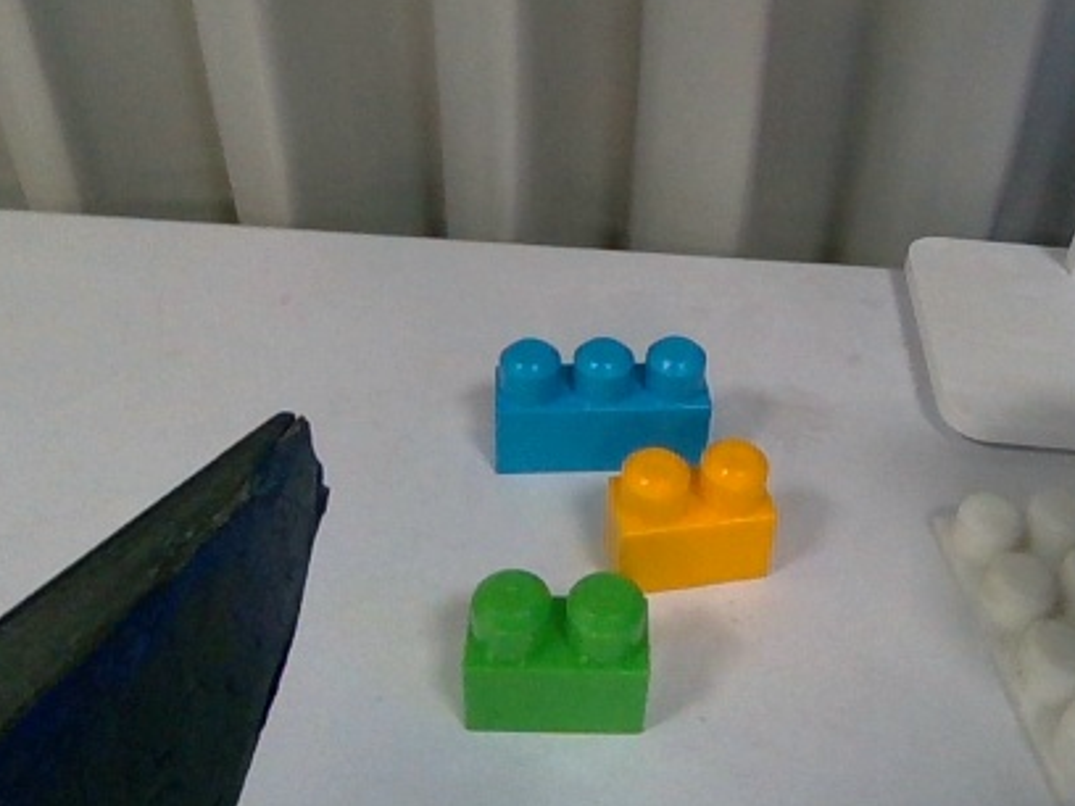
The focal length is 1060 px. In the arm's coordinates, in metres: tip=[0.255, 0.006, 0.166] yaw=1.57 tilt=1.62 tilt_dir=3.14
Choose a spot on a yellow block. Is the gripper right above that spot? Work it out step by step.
Yellow block: at (696, 514)
Spot straight below the gripper: below the picture
Gap right in the picture ≈ 0.019 m
Gap up in the picture ≈ 0.241 m
Picture right, in the arm's axes = (cos(yaw), sin(yaw)) = (cos(1.57), sin(1.57)) = (0.001, 1.000)
Picture up, in the arm's axes = (-sin(yaw), cos(yaw)) = (-1.000, 0.001)
Move = gap right × picture right + gap up × picture up = 0.019 × (0.001, 1.000) + 0.241 × (-1.000, 0.001) = (-0.241, 0.019) m
Goal = tip + move = (0.255, 0.006) + (-0.241, 0.019) = (0.014, 0.025) m
Distance to move = √((-0.241)² + 0.019²) = 0.242 m
Lined up (within 0.02 m)? 0.242 ≥ 0.02, so no
